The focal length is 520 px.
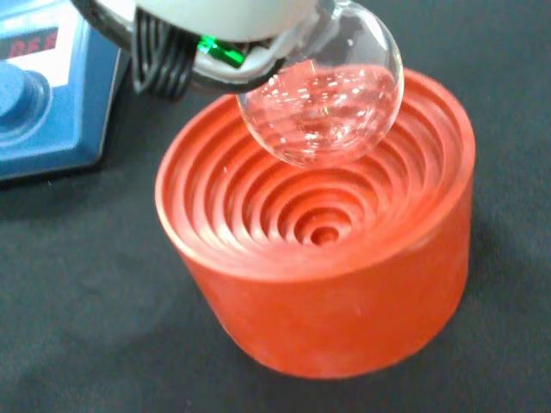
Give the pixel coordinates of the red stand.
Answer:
(326, 249)

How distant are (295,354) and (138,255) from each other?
0.089m

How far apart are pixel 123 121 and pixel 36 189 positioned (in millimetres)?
57

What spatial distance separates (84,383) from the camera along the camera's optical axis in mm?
178

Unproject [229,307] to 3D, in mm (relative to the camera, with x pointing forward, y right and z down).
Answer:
(147, -14, 28)

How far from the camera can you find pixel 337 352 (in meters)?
0.149

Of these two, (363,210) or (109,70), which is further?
(109,70)

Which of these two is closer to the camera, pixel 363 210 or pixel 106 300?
pixel 363 210

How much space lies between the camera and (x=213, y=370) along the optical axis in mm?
170

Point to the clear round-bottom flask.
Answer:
(323, 95)

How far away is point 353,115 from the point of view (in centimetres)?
14.4

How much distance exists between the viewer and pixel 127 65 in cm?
30.9

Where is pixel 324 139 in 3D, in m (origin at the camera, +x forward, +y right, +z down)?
(0.146, 0.013, -0.019)

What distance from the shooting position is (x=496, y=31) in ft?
0.871

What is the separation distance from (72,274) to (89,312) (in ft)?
0.077

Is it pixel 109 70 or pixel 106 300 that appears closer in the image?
pixel 106 300

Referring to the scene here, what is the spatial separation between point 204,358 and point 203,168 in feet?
0.207

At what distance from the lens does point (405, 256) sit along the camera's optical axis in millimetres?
128

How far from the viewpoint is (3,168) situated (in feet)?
0.809
